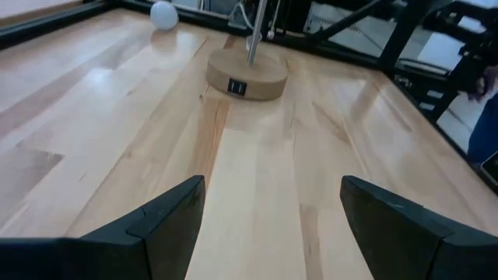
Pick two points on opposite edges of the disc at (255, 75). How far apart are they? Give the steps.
Physical size ≈ 13.1 cm
Opposite edges: (207, 68), (286, 81)
Size in the image = sqrt((286 - 207)^2 + (81 - 68)^2) = 80 px
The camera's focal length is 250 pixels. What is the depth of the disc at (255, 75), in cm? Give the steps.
Depth = focal length * physical size / size in the image = 250 * 13.1 / 80 = 40.9 cm
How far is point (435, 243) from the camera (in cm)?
5.9
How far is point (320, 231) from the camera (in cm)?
23.8
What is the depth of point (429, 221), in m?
0.066
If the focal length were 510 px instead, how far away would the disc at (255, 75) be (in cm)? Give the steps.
Depth = focal length * physical size / size in the image = 510 * 13.1 / 80 = 83.5 cm
